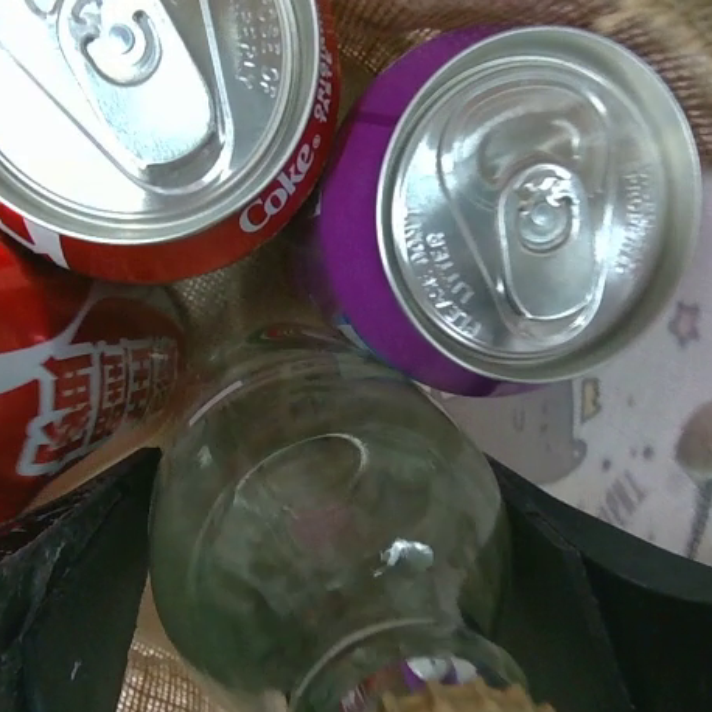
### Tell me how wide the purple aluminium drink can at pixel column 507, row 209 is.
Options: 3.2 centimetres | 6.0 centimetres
6.0 centimetres

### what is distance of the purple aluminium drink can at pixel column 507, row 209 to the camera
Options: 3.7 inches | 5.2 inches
3.7 inches

